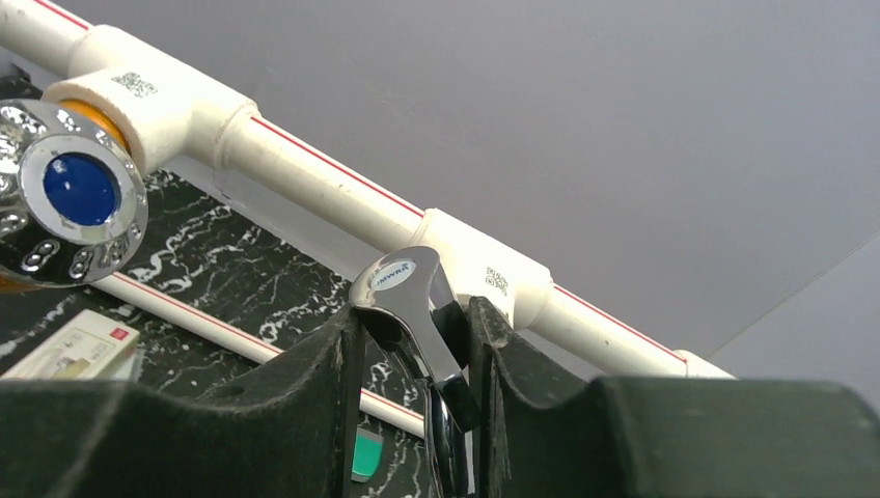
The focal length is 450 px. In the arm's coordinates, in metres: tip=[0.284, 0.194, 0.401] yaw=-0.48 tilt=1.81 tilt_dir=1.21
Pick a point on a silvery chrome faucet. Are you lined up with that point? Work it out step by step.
Silvery chrome faucet: at (405, 303)
Where the gripper would land if lowered straight down: (417, 306)
Gap right in the picture ~ -0.010 m
Gap up in the picture ~ -0.021 m
Picture right, in the arm's axes = (cos(yaw), sin(yaw)) = (cos(-0.48), sin(-0.48)) = (0.887, -0.462)
Picture up, in the arm's axes = (-sin(yaw), cos(yaw)) = (0.462, 0.887)
Move = gap right * picture right + gap up * picture up = -0.010 * (0.887, -0.462) + (-0.021) * (0.462, 0.887) = (-0.019, -0.014) m
Target = tip + move = (0.284, 0.194) + (-0.019, -0.014) = (0.265, 0.180) m
Distance to move = sqrt((-0.019)**2 + (-0.014)**2) = 0.024 m
Lined up (within 0.02 m)? 0.024 >= 0.02, so no
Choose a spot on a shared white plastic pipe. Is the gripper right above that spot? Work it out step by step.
Shared white plastic pipe: at (47, 35)
Where the gripper would land if lowered straight down: (417, 306)
Gap right in the picture ~ -0.157 m
Gap up in the picture ~ 0.074 m
Picture right, in the arm's axes = (cos(yaw), sin(yaw)) = (cos(-0.48), sin(-0.48)) = (0.887, -0.462)
Picture up, in the arm's axes = (-sin(yaw), cos(yaw)) = (0.462, 0.887)
Move = gap right * picture right + gap up * picture up = -0.157 * (0.887, -0.462) + 0.074 * (0.462, 0.887) = (-0.105, 0.138) m
Target = tip + move = (0.284, 0.194) + (-0.105, 0.138) = (0.179, 0.332) m
Distance to move = sqrt((-0.105)**2 + 0.138**2) = 0.173 m
Lined up (within 0.02 m)? 0.173 >= 0.02, so no
